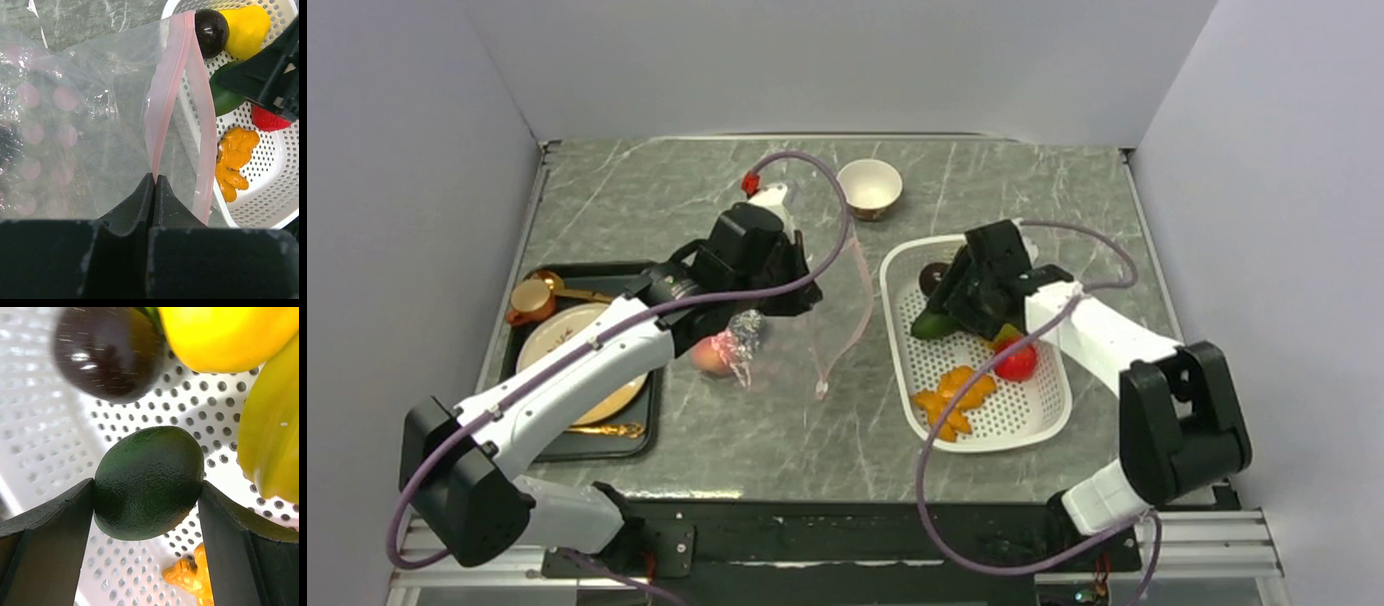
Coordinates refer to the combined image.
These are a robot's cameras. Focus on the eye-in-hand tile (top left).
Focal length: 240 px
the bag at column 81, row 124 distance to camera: 32.7 cm
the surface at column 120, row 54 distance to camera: 34.1 cm
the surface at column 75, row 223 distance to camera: 3.4 cm
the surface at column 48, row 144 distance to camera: 31.3 cm
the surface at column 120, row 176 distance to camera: 34.8 cm
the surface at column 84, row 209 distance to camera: 33.2 cm
